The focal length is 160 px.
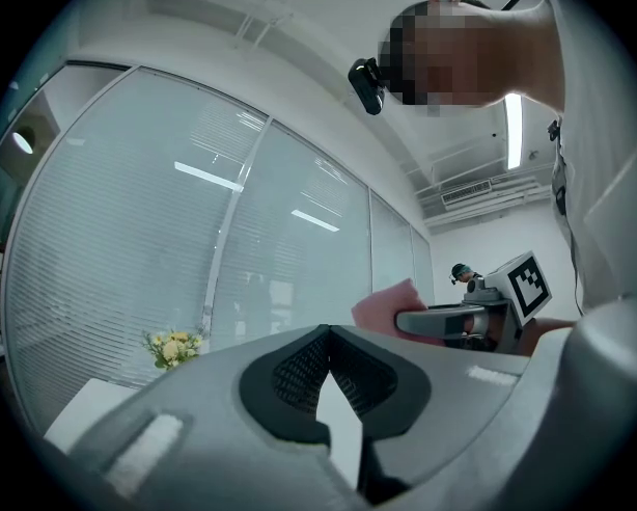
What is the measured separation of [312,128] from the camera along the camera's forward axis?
3.709 feet

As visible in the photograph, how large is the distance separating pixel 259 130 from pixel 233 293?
984 millimetres

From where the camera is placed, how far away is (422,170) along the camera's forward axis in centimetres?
228.1

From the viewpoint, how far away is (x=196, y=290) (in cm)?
53.5

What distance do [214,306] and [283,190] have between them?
2.311 ft

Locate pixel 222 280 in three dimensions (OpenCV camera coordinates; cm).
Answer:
(-40.4, 10.9, 60.4)

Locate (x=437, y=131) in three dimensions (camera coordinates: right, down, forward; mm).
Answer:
(1727, -1812, 1557)

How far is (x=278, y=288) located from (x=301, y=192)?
1.976 ft

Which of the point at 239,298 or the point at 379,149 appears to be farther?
the point at 379,149

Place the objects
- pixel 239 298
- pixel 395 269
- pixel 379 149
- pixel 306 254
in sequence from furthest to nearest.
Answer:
pixel 379 149, pixel 395 269, pixel 306 254, pixel 239 298

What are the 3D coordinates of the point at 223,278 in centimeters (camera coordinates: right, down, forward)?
(-40.2, 10.1, 60.9)

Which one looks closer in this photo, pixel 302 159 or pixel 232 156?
pixel 232 156

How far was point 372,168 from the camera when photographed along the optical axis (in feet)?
5.524

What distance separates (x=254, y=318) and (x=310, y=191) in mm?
829

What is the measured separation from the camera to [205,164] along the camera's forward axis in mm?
606

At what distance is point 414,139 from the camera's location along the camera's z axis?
180.4cm

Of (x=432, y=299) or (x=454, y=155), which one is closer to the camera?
(x=454, y=155)

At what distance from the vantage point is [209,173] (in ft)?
2.019

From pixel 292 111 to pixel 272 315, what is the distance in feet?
4.931

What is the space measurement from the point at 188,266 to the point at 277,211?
0.509 metres

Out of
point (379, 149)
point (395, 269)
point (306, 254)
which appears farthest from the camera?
point (379, 149)

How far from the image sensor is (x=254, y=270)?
702 millimetres

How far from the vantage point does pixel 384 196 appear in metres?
1.734
